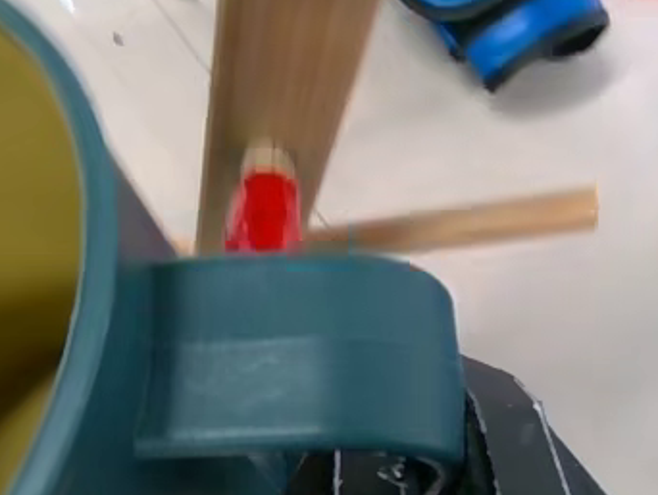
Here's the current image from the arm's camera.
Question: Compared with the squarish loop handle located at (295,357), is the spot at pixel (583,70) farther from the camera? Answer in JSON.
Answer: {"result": true}

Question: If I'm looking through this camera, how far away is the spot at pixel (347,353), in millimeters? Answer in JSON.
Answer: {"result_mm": 66}

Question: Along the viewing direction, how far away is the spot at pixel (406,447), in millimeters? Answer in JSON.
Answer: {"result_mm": 65}

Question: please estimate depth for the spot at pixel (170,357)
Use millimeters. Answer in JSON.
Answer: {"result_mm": 67}

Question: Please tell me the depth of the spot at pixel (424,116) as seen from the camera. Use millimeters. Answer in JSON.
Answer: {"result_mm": 326}

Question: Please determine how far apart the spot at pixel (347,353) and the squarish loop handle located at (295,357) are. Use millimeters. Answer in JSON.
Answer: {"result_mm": 5}

